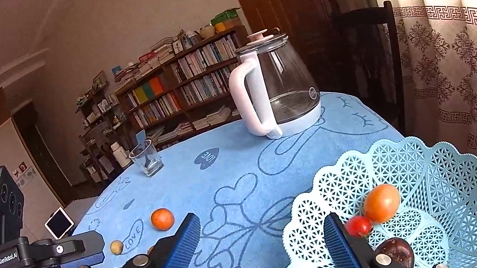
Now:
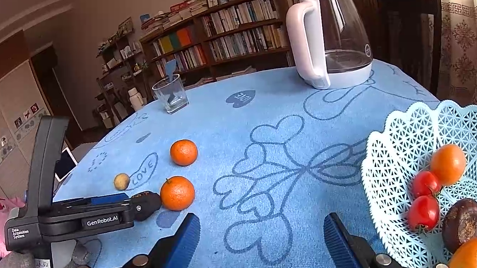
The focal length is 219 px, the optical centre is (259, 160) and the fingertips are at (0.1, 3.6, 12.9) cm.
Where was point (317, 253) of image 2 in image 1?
out of view
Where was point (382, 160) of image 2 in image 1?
[312, 216]
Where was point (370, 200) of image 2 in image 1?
[293, 256]
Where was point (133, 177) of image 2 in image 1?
[125, 242]
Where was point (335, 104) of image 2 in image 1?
[285, 155]
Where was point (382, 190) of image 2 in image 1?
[311, 242]
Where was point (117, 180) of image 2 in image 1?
[112, 246]
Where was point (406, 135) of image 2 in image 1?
[338, 185]
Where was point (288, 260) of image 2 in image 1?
out of view
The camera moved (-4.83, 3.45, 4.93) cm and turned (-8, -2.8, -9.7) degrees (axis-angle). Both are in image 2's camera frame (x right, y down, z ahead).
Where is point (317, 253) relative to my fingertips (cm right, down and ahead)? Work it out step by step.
In image 1: out of view, so can't triangulate
Depth by eye ~ 15.3 cm
Right of the camera ~ 4.5 cm
Down from the camera ~ 7.2 cm
From the fingertips = (right, down, depth) - fingertips = (4.5, 7.2, 15.3) - (0.1, 3.6, 12.9) = (4.4, 3.6, 2.4) cm
Would the fingertips close on that exact spot? no
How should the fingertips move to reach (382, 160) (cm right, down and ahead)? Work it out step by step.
In image 1: (312, 216)
Lens distortion: too large to triangulate
Depth by eye ~ 16.3 cm
Right of the camera ~ 10.3 cm
Down from the camera ~ 0.0 cm
From the fingertips = (right, down, depth) - fingertips = (10.3, 0.0, 16.3) - (0.1, 3.6, 12.9) = (10.2, -3.6, 3.4) cm
Would the fingertips close on that exact spot? no
